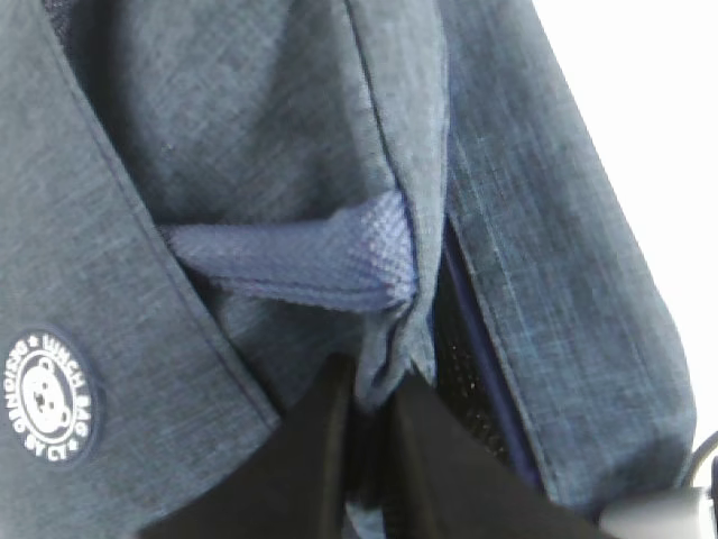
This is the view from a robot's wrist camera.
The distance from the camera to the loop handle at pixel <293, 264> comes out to 112 mm.
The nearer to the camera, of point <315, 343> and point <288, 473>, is point <288, 473>.
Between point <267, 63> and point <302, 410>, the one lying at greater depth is point <267, 63>.
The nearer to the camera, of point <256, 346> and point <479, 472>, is point <479, 472>.
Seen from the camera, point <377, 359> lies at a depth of 103 mm.
